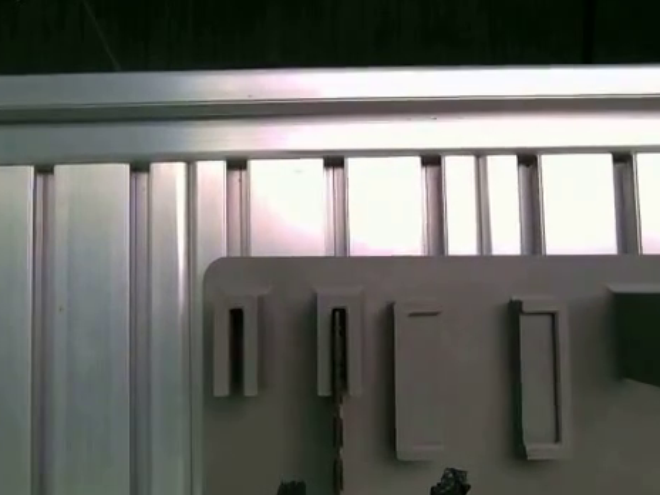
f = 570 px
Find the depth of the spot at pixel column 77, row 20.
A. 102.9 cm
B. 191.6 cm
A.
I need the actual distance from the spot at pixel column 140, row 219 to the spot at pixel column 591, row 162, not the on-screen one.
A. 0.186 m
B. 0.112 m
A.
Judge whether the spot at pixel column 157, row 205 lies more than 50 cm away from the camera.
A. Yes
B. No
B.
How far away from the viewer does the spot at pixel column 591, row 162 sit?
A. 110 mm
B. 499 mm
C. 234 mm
C.
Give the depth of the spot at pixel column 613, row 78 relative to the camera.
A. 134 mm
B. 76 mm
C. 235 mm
C.
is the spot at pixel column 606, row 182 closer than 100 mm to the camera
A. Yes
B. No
B.
